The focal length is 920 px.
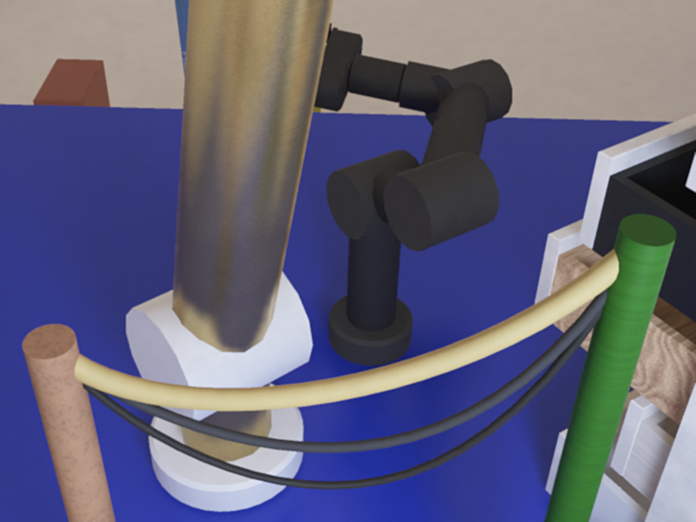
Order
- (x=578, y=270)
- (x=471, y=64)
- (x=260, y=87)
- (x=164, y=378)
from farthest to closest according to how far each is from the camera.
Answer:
1. (x=471, y=64)
2. (x=164, y=378)
3. (x=578, y=270)
4. (x=260, y=87)

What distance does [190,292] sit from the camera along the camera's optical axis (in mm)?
679

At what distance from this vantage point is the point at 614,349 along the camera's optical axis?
0.454m

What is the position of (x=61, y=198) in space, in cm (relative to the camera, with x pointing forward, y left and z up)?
(118.5, 36.8, 8.0)

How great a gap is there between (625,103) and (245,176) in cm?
246.4

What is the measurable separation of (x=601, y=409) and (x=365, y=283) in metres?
0.450

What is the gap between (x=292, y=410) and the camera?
862mm

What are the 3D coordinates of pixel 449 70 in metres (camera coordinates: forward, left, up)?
(0.988, -0.109, 0.204)

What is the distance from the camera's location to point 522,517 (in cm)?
81.6

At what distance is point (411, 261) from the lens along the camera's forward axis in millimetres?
1100

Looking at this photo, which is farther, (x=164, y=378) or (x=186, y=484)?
(x=186, y=484)

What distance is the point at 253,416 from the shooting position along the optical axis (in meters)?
0.793

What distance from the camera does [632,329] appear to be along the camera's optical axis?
445mm

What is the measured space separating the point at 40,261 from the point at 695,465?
76.0 centimetres

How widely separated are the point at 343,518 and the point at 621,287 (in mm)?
454

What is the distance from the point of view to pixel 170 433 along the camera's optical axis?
0.836 meters

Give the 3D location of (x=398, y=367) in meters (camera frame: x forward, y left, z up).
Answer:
(0.476, -0.026, -0.055)

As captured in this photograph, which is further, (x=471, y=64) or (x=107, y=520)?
(x=471, y=64)

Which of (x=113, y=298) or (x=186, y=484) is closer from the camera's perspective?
(x=186, y=484)

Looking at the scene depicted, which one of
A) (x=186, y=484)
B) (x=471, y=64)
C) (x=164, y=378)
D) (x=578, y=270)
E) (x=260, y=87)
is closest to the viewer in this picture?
(x=260, y=87)

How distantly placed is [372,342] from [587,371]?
474 millimetres

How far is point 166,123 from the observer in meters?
1.342

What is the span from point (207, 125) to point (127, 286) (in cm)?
53.3
